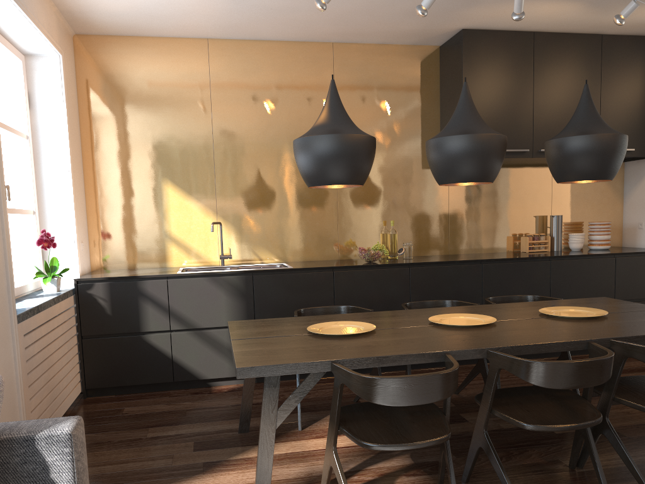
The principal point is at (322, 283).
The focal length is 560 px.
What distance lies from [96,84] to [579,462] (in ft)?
14.3

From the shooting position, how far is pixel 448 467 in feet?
7.78

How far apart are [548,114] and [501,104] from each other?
452 mm

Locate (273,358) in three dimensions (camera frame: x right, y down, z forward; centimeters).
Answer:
(-20, 31, 232)

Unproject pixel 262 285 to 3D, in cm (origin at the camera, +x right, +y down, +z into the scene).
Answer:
(-46, 1, 426)

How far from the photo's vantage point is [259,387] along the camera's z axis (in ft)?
13.9

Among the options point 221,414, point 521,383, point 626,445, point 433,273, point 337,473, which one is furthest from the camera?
point 433,273

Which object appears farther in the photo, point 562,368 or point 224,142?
point 224,142

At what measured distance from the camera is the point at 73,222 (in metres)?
4.16

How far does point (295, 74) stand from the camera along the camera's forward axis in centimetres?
483

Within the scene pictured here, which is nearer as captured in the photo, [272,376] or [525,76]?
[272,376]

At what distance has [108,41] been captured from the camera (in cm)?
451

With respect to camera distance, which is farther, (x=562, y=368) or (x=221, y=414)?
(x=221, y=414)

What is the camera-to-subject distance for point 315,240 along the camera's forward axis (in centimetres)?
502

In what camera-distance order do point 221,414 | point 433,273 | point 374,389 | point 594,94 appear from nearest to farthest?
1. point 374,389
2. point 221,414
3. point 433,273
4. point 594,94

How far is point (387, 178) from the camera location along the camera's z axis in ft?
16.7

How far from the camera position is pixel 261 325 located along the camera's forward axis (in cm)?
309

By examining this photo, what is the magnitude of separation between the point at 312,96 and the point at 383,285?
5.90 feet

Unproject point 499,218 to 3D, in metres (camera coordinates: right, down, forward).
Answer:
(1.70, -0.62, 5.35)

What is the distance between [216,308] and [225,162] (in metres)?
1.36

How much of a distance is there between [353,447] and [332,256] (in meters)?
2.31

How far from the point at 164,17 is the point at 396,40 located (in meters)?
1.96

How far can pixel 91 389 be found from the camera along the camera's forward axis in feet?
13.5
